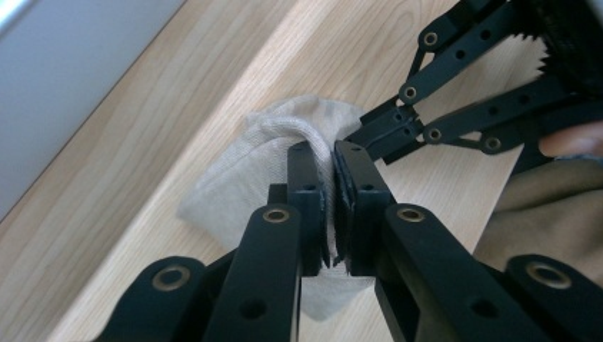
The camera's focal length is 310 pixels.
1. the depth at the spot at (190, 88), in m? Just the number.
0.16
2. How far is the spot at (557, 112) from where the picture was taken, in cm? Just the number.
11
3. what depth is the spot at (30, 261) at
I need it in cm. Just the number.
14
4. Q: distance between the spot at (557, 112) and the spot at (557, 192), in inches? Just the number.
8
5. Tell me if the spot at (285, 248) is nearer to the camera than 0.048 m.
no
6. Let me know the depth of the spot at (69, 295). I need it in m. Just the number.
0.14
